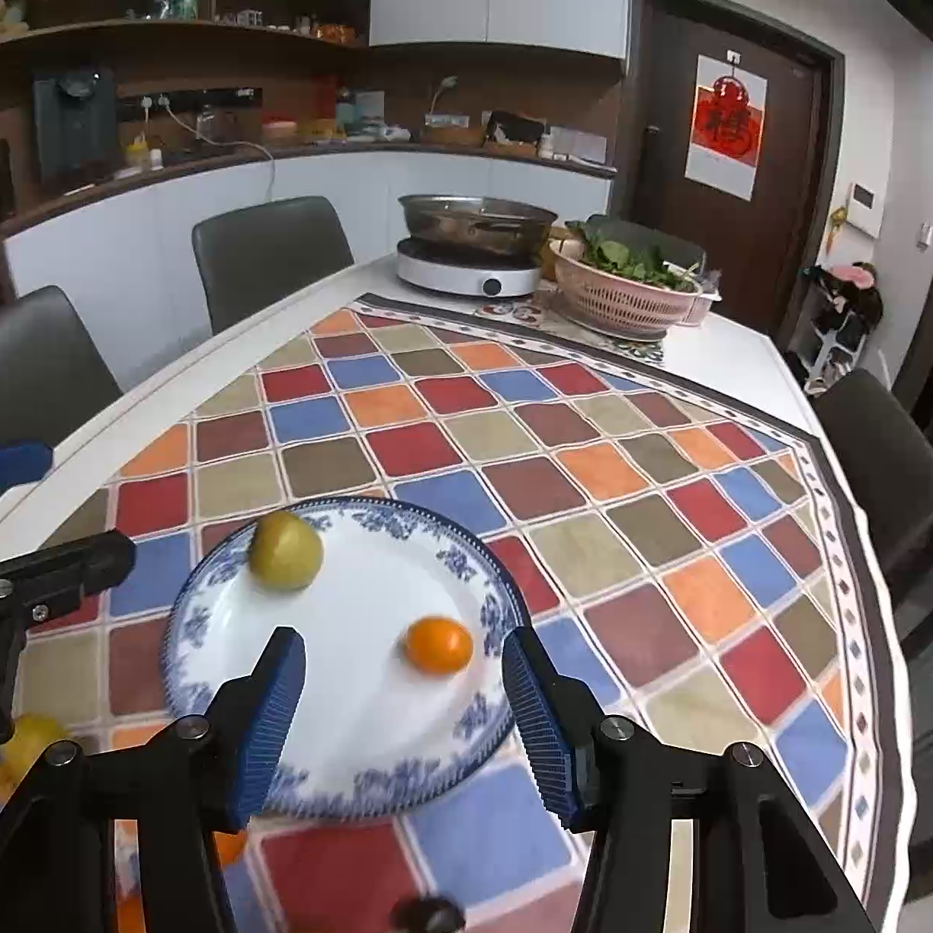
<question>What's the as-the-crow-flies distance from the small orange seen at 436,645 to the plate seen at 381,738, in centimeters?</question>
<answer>5.8 centimeters</answer>
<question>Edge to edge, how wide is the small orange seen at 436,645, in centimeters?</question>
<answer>3.7 centimeters</answer>
